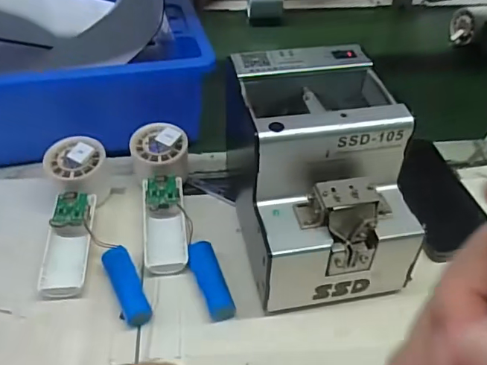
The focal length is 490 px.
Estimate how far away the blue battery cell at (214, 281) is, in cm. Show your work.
Edges: (195, 242), (225, 320)
Real size ≈ 7.3 cm
Size in pixels = sqrt((225 - 195)^2 + (320 - 242)^2) = 84 px
Distance from the camera = focal length * real size / size in pixels = 490 * 7.3 / 84 = 42.6 cm
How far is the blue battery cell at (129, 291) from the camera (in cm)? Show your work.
Edges: (111, 247), (143, 324)
Real size ≈ 7.1 cm
Size in pixels = sqrt((143 - 111)^2 + (324 - 247)^2) = 83 px
Distance from the camera = focal length * real size / size in pixels = 490 * 7.1 / 83 = 41.9 cm
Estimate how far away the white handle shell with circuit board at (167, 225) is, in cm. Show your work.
Edges: (164, 177), (166, 274)
Real size ≈ 9.1 cm
Size in pixels = sqrt((166 - 164)^2 + (274 - 177)^2) = 97 px
Distance from the camera = focal length * real size / size in pixels = 490 * 9.1 / 97 = 46.0 cm
